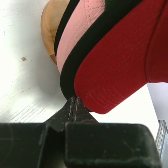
- Checking: how far is the wooden stand at (50,24) from my camera right now? A rough figure will do.
- Roughly 0.21 meters
- Say the depth of the spot at (31,10). A rough figure will do.
- Roughly 0.20 meters
- Quick one: the spot at (29,66) nearer the lens than the spot at (136,47)?
- No
